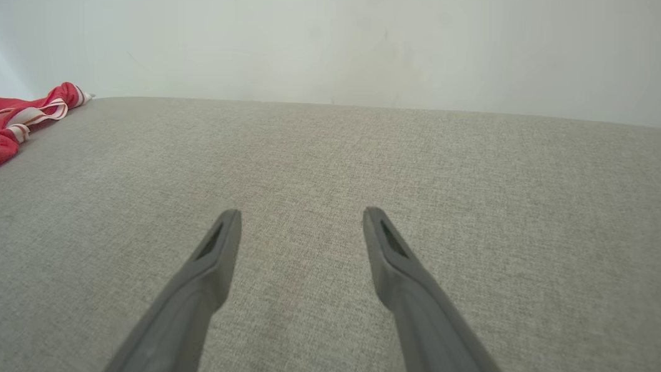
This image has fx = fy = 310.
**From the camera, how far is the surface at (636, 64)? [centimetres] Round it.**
35 centimetres

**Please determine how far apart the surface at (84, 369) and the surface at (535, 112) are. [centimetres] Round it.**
52 centimetres

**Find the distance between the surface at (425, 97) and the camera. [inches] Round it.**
18 inches

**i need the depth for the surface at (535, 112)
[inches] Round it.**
16 inches

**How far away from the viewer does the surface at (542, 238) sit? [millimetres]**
148 millimetres

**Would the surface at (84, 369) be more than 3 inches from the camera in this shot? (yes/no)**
yes

